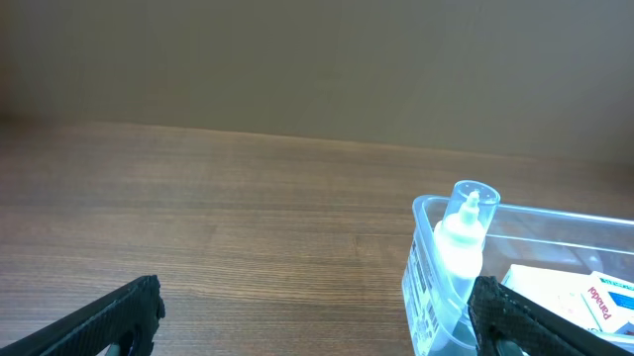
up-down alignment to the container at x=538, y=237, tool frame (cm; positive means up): -11.2
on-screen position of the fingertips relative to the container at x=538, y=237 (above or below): below
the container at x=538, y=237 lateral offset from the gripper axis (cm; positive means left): -20.9
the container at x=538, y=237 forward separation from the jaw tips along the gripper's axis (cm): 17.7
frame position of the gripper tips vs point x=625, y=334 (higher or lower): higher
